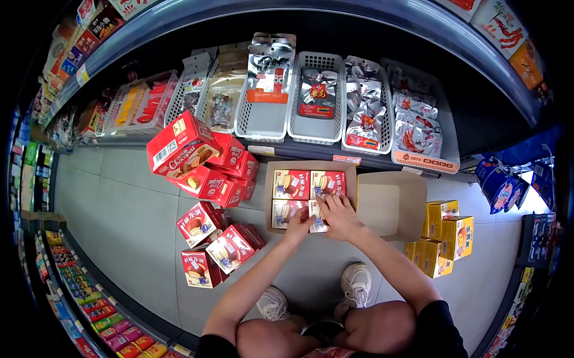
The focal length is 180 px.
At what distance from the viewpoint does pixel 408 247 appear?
0.517m

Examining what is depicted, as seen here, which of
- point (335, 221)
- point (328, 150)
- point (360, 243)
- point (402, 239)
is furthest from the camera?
point (402, 239)

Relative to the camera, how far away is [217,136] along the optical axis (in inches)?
14.17

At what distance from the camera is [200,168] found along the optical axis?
0.352 metres

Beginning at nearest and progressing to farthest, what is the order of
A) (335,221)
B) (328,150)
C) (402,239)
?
(335,221)
(328,150)
(402,239)

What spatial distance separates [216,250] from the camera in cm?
41.3

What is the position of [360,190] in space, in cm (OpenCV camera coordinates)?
(26.8, 4.1, 64.1)

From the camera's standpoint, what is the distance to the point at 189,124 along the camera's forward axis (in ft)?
0.867

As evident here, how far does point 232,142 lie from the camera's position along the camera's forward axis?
1.199 ft

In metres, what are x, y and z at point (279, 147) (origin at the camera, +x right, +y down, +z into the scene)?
(-0.021, -0.081, 0.465)

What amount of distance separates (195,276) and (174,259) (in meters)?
0.282

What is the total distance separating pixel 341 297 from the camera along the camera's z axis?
1.729 feet

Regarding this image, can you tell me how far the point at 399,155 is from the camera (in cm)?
36.8

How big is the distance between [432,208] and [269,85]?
1.875ft

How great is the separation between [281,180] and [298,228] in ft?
0.612

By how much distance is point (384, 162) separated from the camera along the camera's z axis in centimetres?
43.2

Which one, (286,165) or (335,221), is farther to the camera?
(286,165)

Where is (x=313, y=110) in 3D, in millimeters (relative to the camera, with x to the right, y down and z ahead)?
(68, -182, 462)

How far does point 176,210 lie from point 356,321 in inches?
27.23

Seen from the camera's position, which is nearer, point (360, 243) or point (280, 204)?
point (360, 243)

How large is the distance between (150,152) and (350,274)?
62.2 cm

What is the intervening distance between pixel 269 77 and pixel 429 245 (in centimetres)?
64.0

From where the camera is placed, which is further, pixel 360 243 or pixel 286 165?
pixel 286 165
